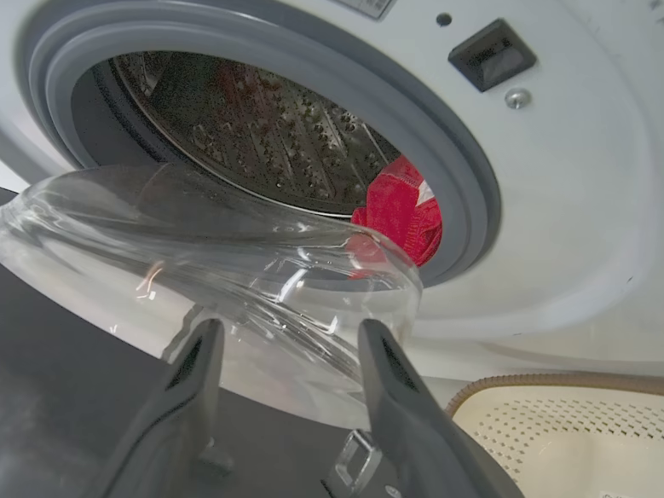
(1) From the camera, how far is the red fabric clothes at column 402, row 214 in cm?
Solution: 38.5
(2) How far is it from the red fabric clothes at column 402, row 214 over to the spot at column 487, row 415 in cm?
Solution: 28.0
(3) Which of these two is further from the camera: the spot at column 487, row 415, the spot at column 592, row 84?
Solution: spot at column 487, row 415
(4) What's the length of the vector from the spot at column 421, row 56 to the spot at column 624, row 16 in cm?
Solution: 6.5
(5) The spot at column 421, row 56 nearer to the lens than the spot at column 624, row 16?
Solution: No
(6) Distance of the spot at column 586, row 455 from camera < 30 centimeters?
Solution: No
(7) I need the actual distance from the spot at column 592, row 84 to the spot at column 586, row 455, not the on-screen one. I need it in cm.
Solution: 47.5
